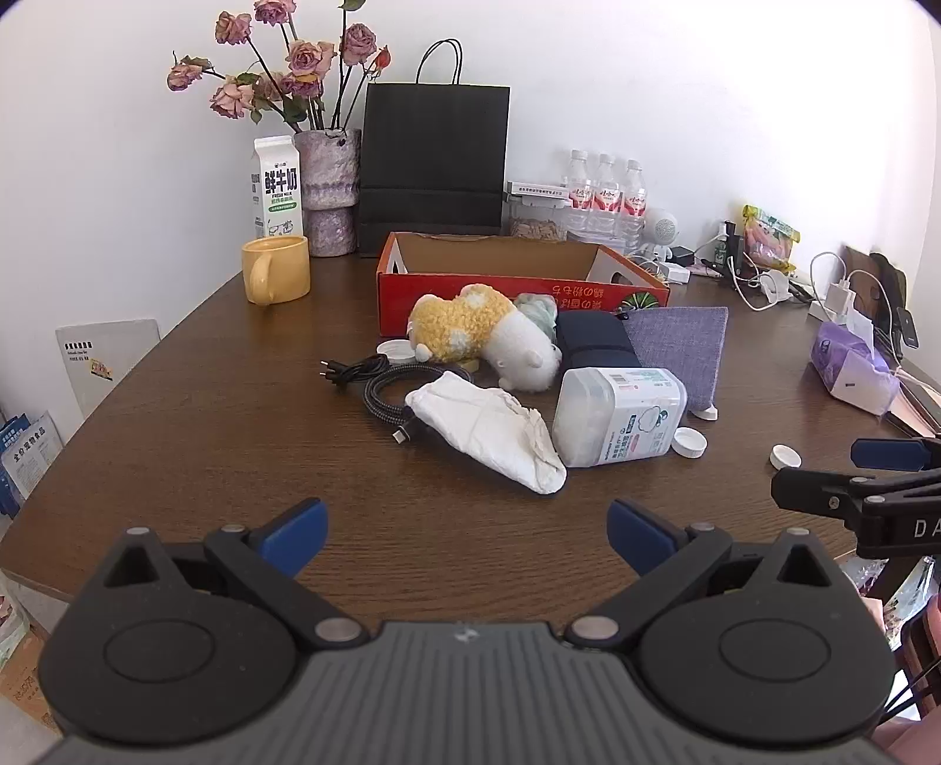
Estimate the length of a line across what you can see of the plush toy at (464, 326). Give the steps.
Actual size ≈ 13.5 cm
Opposite edges: (412, 309), (560, 359)
Size in pixels = √((560 − 412)² + (359 − 309)²) = 156 px
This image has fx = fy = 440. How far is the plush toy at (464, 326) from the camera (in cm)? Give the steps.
Distance = focal length × actual size / size in pixels = 440 × 13.5 / 156 = 38.1 cm
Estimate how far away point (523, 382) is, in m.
0.37
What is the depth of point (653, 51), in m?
0.67
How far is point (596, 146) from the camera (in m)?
0.79
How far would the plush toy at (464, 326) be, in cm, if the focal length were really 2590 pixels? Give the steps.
Distance = focal length × actual size / size in pixels = 2590 × 13.5 / 156 = 224.1 cm
